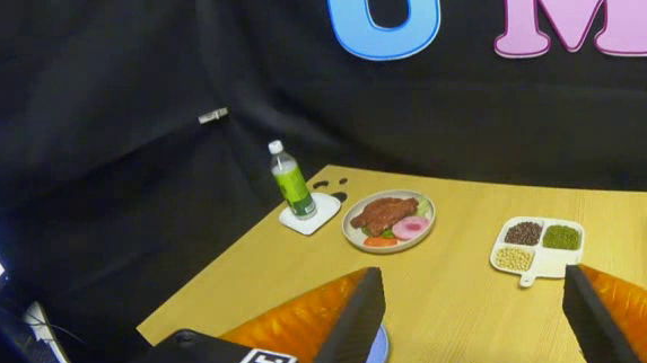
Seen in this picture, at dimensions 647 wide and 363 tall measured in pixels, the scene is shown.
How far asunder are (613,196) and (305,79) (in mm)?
862

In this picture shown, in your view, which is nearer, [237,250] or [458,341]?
[458,341]

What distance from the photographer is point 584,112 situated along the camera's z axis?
59.9cm

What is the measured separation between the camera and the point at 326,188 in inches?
41.15

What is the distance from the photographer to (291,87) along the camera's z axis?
3.500 feet

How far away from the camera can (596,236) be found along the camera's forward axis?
20.91 inches

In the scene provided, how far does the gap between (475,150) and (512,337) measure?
1.763 feet

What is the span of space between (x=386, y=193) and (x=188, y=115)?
2.358 feet

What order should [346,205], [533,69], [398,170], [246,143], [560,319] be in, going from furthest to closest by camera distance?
1. [246,143]
2. [398,170]
3. [346,205]
4. [533,69]
5. [560,319]

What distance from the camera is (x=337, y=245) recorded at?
2.587 feet

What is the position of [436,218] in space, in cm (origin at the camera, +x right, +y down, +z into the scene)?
(23.7, 9.3, 76.7)

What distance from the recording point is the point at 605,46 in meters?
0.49

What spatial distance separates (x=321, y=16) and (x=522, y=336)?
88.8 centimetres

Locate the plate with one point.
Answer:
(376, 356)

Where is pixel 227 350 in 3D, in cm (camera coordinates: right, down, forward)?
(-3.3, 5.4, 9.4)

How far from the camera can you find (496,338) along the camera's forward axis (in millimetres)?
448

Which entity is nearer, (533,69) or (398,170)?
(533,69)

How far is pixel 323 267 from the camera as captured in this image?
73.2 cm
